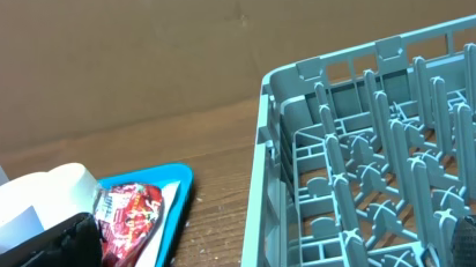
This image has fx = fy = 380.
**Q: lateral offset of the wrapper at column 124, row 214 from the end effector's fingertips.
A) left by 158 mm
B) right by 158 mm**
A

**Would the gripper still be short of the wrapper at column 124, row 214 after advancing 90 mm in the direction it points?
A) Yes
B) No**
A

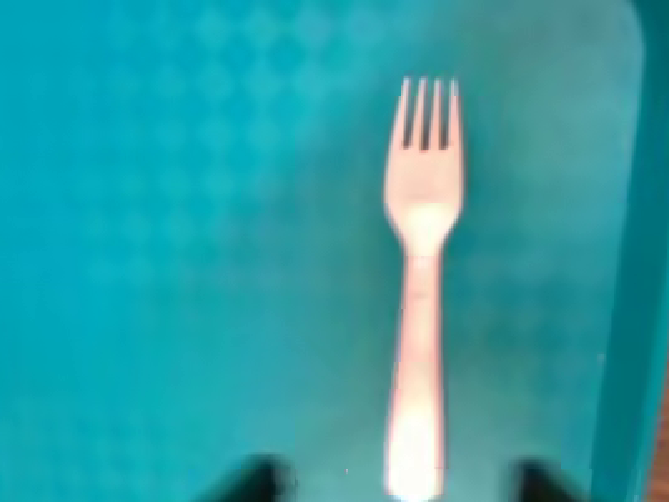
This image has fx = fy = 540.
**Q: lateral offset of the fork at column 418, row 290 from the end effector's fingertips.**
right by 7 mm

**Would the gripper still be short of the fork at column 418, row 290 after advancing 40 mm in the direction it points?
A) Yes
B) No**
A

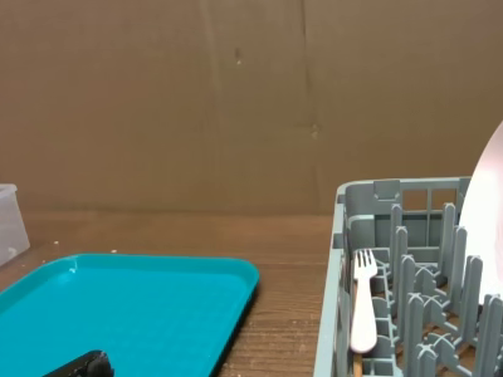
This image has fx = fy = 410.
**Q: lateral offset of the fork at column 365, row 308 from the end effector's fingertips.
A) left by 52 mm
B) right by 52 mm**
B

**Would the gripper still be short of the fork at column 365, row 308 after advancing 100 mm in the direction it points?
A) No
B) Yes**
B

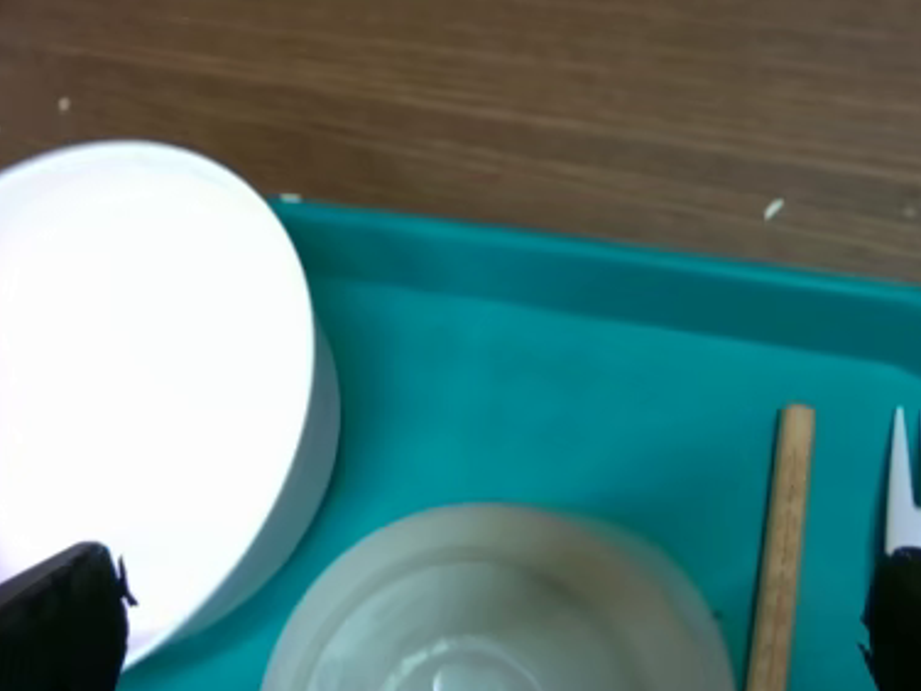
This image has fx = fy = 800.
**Q: lateral offset of the thin wooden stick at column 787, row 547 from the end effector's fingertips.
A) left by 63 mm
B) right by 63 mm**
B

**Would the gripper still be short of the round white bowl at column 50, row 412 after advancing 60 mm in the direction it points?
A) No
B) Yes**
B

